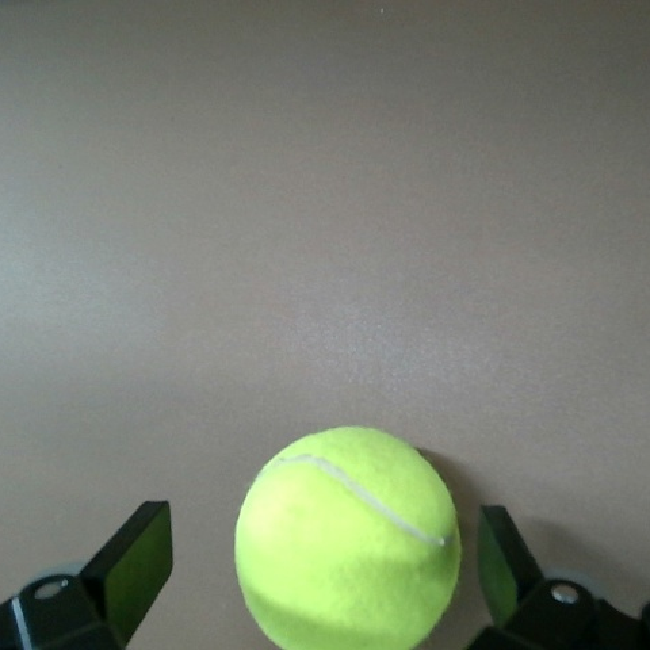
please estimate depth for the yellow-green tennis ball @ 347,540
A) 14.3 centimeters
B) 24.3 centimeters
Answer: A
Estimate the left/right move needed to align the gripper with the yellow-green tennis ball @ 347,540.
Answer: 0.6 centimeters right
